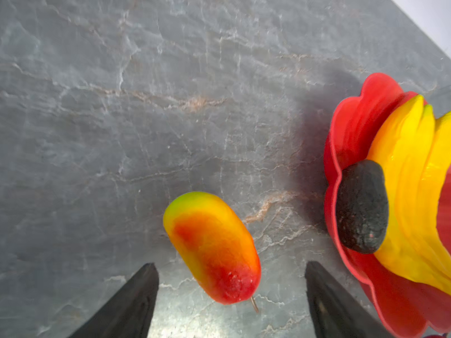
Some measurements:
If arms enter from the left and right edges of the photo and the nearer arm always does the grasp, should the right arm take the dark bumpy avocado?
Yes.
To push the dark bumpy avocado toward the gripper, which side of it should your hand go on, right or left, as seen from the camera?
Right.
